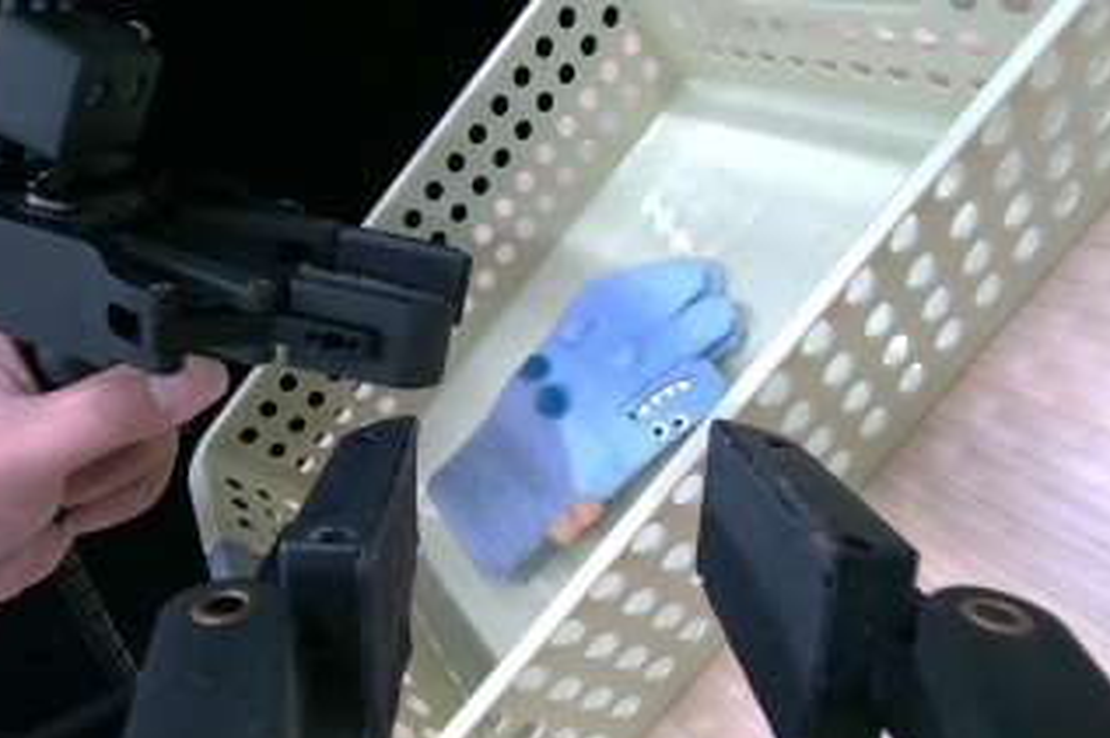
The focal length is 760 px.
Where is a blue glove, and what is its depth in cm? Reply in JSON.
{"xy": [614, 389], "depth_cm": 26.9}
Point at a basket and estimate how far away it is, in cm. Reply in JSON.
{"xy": [866, 148], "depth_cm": 27.1}
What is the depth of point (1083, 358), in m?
0.198
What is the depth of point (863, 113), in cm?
27.6
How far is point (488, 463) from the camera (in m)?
0.283
